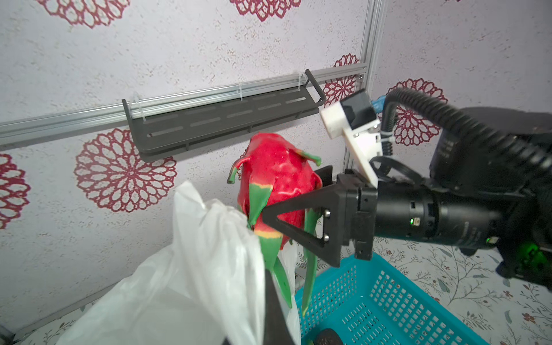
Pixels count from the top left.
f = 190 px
Between the surface at (333, 93) and the surface at (344, 192), the one that lies farther from the camera is the surface at (333, 93).
The camera is separated from the surface at (98, 110) by 37 centimeters.
Between the surface at (306, 237) and the surface at (329, 285), the more distant from the lens is the surface at (329, 285).
